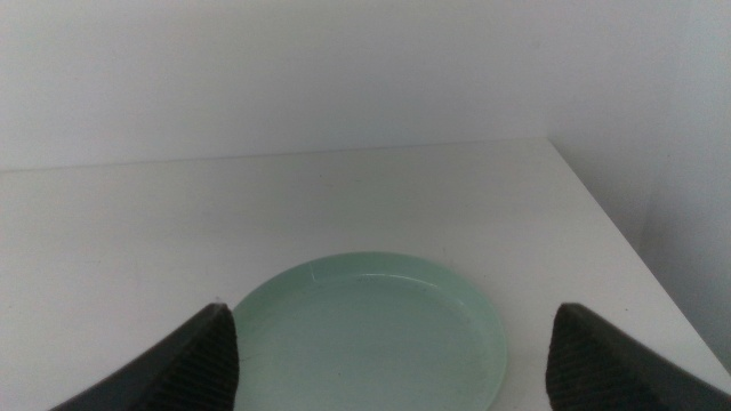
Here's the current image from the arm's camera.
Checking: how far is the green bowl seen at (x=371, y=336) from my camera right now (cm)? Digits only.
36.2
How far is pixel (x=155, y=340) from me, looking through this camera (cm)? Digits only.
37.0
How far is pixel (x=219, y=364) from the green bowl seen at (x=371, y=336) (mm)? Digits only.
265
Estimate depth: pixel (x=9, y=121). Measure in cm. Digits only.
63.3
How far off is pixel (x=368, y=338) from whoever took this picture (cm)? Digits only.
36.0
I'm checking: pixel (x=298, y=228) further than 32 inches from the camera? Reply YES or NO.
NO.
